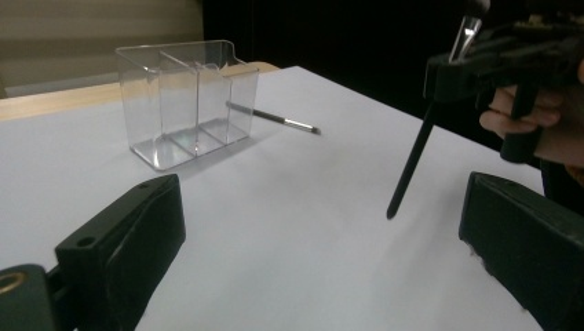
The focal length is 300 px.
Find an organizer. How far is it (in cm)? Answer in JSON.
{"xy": [188, 84], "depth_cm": 25.9}
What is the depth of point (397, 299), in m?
0.223
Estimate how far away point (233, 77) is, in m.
0.297
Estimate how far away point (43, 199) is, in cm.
23.4
